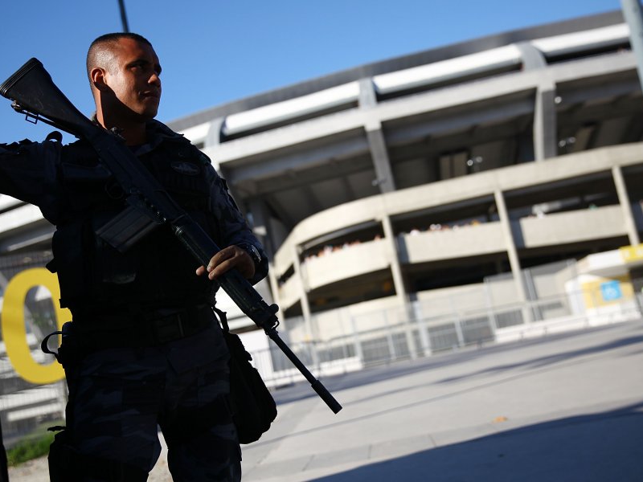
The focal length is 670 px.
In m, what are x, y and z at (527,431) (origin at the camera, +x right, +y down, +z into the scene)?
(1.24, 1.15, 4.08)

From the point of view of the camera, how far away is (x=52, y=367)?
1129 cm

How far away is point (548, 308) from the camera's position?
88.1 feet

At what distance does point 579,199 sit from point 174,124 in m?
26.7

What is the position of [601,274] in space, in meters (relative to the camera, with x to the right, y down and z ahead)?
(10.37, 1.23, 25.15)

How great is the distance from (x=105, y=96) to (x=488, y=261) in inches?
1512

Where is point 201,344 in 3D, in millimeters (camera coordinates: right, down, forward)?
(-360, 309, 2006)

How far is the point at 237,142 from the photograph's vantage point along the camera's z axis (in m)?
37.1

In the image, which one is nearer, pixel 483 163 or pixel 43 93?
pixel 43 93

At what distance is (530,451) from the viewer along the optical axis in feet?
11.5

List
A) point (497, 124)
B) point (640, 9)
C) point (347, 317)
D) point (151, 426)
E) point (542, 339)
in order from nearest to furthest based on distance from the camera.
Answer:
point (151, 426) < point (640, 9) < point (542, 339) < point (347, 317) < point (497, 124)

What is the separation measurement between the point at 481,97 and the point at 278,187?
520 inches

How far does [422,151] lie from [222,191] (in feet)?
129

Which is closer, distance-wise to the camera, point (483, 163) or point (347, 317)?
point (347, 317)

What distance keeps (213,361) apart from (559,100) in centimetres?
3722

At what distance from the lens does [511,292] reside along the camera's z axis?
1092 inches

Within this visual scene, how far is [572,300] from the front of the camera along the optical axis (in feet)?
82.8

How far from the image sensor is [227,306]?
25.1 metres

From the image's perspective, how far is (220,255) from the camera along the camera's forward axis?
1.87 meters

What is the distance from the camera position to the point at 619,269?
2531 centimetres

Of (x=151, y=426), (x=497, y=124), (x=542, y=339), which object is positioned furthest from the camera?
(x=497, y=124)

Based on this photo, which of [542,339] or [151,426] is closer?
[151,426]

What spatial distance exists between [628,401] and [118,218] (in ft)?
12.8
